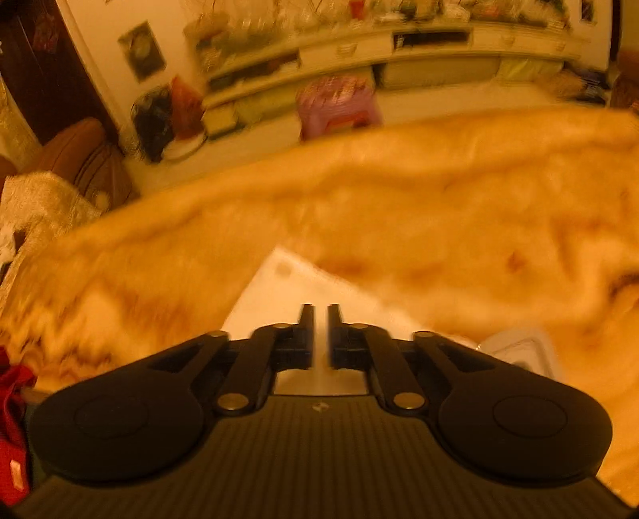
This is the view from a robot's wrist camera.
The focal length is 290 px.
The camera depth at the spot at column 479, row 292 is 17.9 centimeters.
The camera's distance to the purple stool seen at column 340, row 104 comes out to 84.8 centimeters.
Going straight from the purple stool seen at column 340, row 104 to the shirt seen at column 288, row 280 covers 78.7 centimeters.
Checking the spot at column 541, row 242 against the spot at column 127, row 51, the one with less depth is the spot at column 541, row 242.
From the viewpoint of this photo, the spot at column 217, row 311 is 21.7 centimeters away.
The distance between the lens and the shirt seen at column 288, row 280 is 21.7 centimeters.
